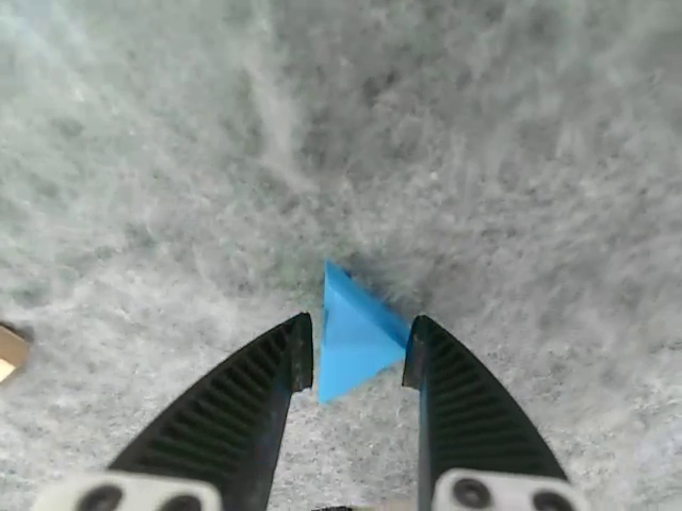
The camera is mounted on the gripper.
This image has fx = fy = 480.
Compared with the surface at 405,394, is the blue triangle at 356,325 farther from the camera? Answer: no
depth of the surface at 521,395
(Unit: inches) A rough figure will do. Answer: 6 in
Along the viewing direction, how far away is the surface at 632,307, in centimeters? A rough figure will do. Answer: 13 cm
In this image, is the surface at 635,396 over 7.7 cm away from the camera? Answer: yes
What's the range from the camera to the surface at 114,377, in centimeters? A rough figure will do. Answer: 15 cm
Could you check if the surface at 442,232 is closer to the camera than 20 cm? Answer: yes
